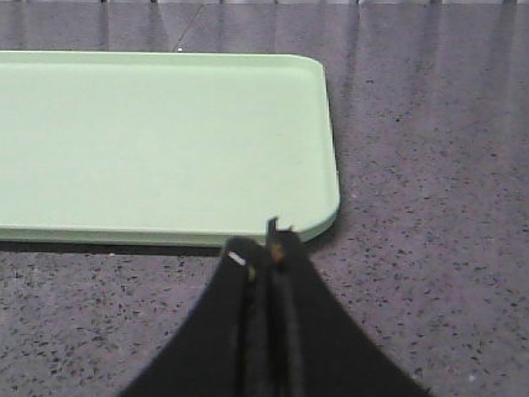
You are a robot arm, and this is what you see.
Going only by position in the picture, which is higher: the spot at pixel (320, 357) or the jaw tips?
the jaw tips
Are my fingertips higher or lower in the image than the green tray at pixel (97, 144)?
lower
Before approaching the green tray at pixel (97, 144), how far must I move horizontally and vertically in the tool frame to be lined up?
10.3 cm to the left, then 8.1 cm down
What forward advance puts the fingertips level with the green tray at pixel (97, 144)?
approximately 25.5 cm
